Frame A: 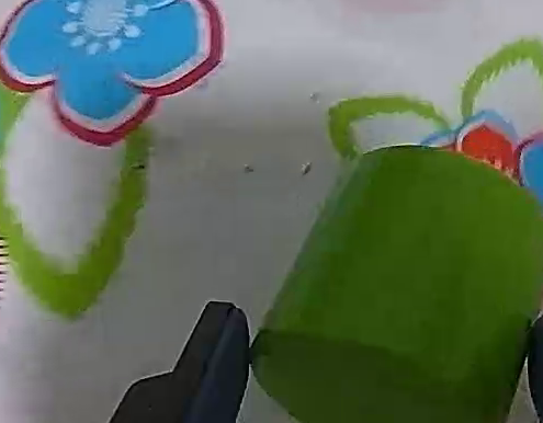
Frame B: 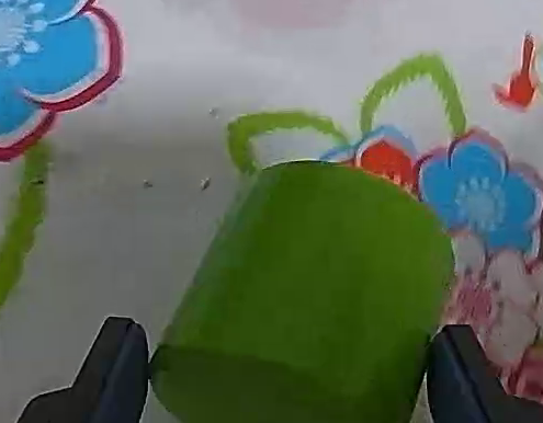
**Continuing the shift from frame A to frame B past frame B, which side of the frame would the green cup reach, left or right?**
Left.

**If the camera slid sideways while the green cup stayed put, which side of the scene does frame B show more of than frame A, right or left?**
Right.

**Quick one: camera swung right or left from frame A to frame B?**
Right.

